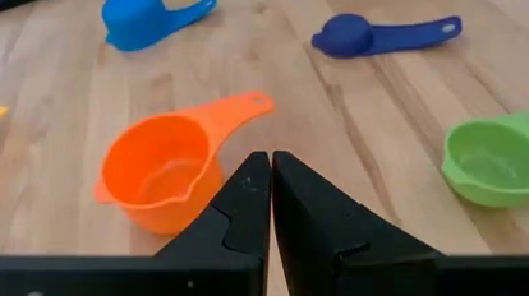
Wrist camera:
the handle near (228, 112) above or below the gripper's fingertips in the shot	above
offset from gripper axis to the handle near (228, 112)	1 cm left, 6 cm down
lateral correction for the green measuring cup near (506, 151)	right
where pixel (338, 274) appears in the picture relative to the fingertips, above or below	below
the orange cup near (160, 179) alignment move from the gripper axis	7 cm left, 12 cm down
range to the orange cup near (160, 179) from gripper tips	25 cm
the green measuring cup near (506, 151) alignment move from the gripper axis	17 cm right, 7 cm down
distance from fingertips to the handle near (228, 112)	21 cm
